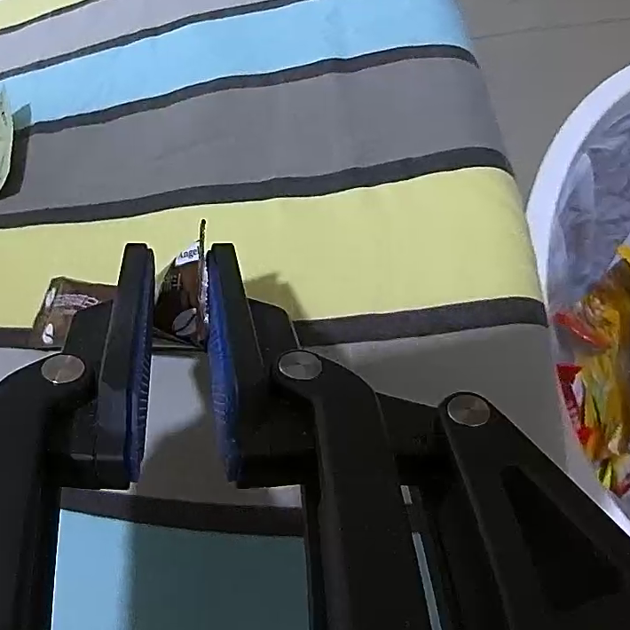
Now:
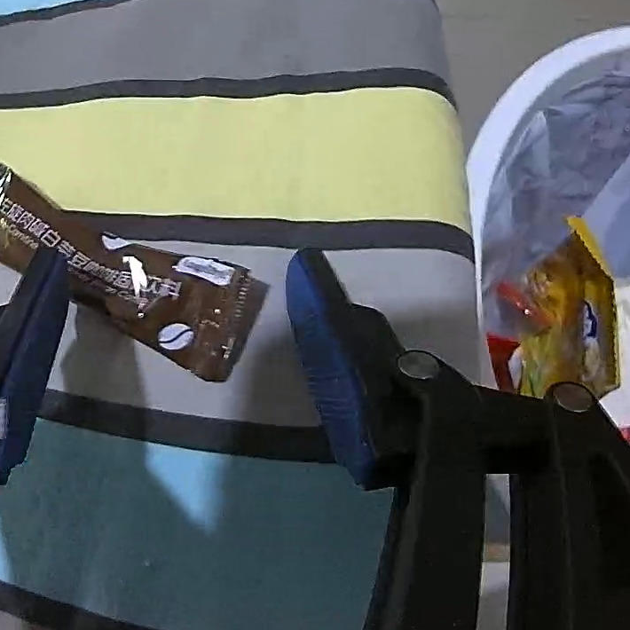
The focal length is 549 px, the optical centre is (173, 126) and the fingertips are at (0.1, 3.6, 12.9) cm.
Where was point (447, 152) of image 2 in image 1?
[517, 228]
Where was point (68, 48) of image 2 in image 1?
[130, 154]
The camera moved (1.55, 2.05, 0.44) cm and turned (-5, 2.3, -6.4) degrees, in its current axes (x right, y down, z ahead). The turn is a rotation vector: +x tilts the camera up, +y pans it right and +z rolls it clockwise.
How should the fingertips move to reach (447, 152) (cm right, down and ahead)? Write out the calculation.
In image 1: (517, 228)
Lens distortion: too large to triangulate
Depth ≈ 13.6 cm
Right of the camera ≈ 7.5 cm
Down from the camera ≈ 0.7 cm
Offset = (right, down, depth) - fingertips = (7.5, 0.7, 13.6) - (0.1, 3.6, 12.9) = (7.4, -2.9, 0.7) cm
Would the fingertips close on that exact spot? no
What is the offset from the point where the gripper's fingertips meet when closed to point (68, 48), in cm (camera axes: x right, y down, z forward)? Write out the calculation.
In image 1: (130, 154)
Lens distortion: small
Corrected for the turn = (130, 154) rotated by (5, -2.3, 6.4) degrees = (108, 100)
Disparity in y = 100 - 48 = 52 px
Pixels from centre = 100 - 126 = -26 px
Depth = (focal length × move down - pixels from centre × move ahead) / disparity = (549 × 2.05 - (-26) × 0.44) / 52 = (1125.45 - (-11.44)) / 52 = 1136.89 / 52 = 21.9 cm
Right of the camera = (x - centre x) × depth / focal length = (68 - 173) × 21.9 / 549 = -4.2 cm
Down from the camera = (y - centre y) × depth / focal length = (48 - 126) × 21.9 / 549 = -3.1 cm
Offset = (right, down, depth) - fingertips = (-4.2, -3.1, 21.9) - (0.1, 3.6, 12.9) = (-4.3, -6.7, 9.0) cm
Would the fingertips close on that exact spot? no
